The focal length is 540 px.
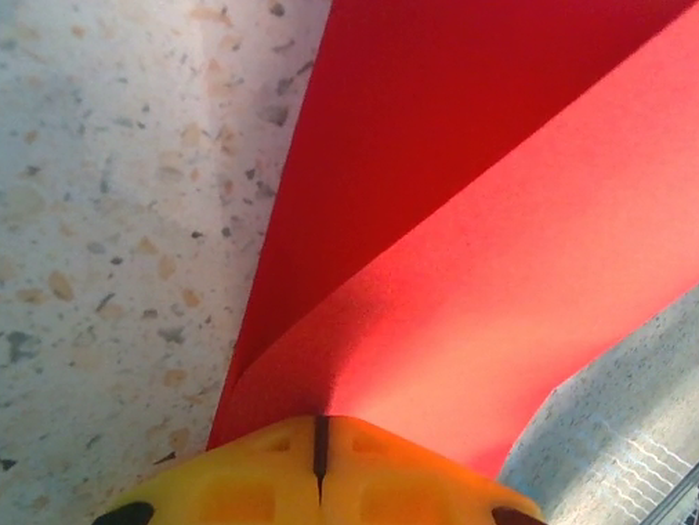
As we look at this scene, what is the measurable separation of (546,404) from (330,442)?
112 mm

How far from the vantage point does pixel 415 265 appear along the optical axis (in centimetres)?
8.3

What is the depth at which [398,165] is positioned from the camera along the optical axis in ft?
0.228

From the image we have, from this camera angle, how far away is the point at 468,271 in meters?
0.092

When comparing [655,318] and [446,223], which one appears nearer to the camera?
[446,223]

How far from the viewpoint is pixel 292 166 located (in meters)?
0.066

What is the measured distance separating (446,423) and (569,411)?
0.269 ft

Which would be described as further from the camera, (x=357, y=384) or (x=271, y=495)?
(x=357, y=384)

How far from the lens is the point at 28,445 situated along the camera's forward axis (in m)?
0.059

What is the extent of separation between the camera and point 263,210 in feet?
0.218

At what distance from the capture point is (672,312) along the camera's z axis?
224 mm

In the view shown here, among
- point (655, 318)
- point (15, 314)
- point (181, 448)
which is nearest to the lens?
point (15, 314)

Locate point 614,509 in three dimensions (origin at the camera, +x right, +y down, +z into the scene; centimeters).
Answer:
(16.1, 15.1, 34.2)

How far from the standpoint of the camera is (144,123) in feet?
0.170

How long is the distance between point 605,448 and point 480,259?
0.206 m

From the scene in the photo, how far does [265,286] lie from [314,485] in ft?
0.084

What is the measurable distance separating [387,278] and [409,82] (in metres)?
0.029

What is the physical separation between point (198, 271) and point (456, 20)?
0.140 ft

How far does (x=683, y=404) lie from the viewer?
0.338m

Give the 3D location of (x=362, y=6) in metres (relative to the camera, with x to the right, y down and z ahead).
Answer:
(0.001, -0.029, 0.060)

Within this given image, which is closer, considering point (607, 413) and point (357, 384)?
point (357, 384)

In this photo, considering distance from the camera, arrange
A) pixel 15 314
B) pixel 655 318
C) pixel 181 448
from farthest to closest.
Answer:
pixel 655 318 > pixel 181 448 > pixel 15 314

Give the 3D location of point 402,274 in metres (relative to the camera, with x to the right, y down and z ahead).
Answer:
(0.008, 0.002, 0.083)
